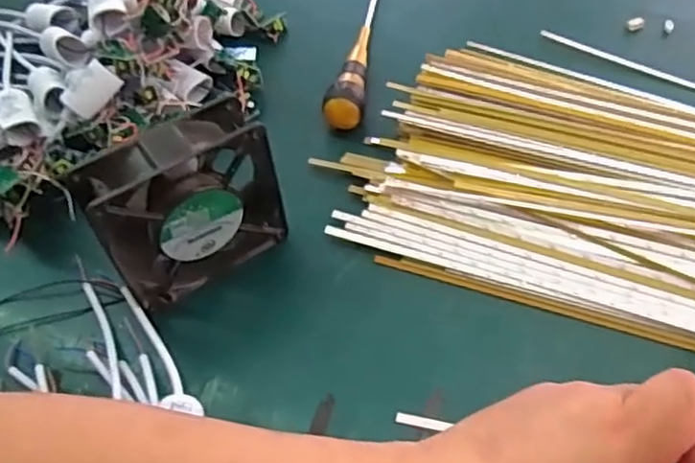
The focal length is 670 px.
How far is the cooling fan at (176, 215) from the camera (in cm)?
45.5
